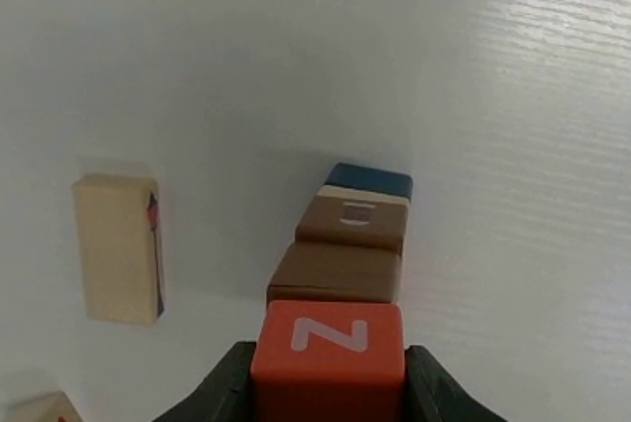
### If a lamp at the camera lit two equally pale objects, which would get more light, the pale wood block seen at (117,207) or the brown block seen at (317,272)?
the brown block

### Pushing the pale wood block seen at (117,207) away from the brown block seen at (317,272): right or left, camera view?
left

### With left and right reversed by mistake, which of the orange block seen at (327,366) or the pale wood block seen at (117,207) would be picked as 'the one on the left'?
the orange block

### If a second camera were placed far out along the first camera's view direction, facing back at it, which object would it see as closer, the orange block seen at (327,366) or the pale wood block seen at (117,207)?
the pale wood block

